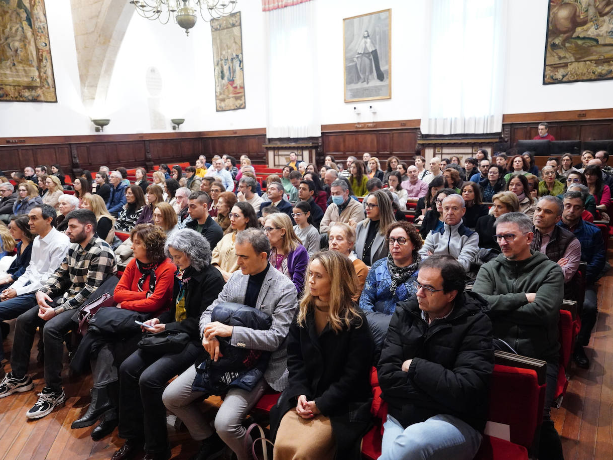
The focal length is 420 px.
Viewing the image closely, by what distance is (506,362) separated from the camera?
1.84 m

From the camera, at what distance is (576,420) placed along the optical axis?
262cm

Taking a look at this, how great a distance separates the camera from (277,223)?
3057 mm

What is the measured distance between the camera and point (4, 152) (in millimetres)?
10788

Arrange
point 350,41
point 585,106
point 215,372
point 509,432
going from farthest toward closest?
point 350,41 → point 585,106 → point 215,372 → point 509,432

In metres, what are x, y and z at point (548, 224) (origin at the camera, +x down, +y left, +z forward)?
(-0.04, -1.70, 3.04)

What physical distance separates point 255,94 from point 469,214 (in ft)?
34.7

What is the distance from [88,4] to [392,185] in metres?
10.2

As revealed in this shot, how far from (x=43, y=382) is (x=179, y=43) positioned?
43.5 ft

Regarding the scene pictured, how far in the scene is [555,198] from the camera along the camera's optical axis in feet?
9.92

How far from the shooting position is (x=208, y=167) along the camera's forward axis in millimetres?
11354

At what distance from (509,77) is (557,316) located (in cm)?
851

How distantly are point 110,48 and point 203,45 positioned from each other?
3.16m

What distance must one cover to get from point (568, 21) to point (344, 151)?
5.59 meters

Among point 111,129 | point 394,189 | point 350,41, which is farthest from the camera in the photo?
point 111,129

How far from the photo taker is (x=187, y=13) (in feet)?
25.3

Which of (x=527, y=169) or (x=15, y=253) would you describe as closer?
(x=15, y=253)

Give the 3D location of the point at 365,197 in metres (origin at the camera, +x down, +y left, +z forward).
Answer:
(-0.30, -0.54, 3.92)

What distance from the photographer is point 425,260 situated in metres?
1.92

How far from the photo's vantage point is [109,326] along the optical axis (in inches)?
103

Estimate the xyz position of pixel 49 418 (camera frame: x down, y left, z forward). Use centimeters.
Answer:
(129, 175, 284)

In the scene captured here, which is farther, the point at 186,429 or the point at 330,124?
the point at 330,124

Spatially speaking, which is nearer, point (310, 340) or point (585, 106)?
point (310, 340)
